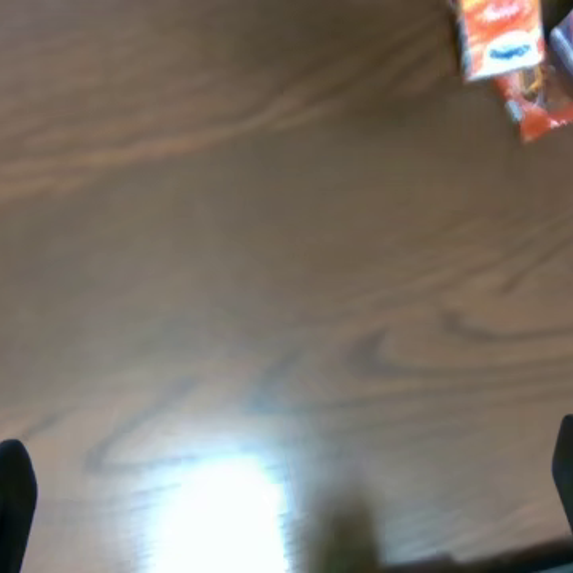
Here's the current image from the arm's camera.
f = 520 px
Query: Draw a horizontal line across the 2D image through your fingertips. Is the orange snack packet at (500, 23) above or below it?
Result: above
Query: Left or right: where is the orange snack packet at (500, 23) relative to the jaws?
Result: right
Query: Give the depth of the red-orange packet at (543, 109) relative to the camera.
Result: around 41.7 centimeters
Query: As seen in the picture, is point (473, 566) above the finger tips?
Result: no
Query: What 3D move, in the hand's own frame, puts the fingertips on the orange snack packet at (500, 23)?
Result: 16.2 centimeters right, 9.0 centimeters up, 35.6 centimeters forward
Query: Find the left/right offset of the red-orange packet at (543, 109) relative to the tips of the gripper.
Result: 21.3 centimeters right
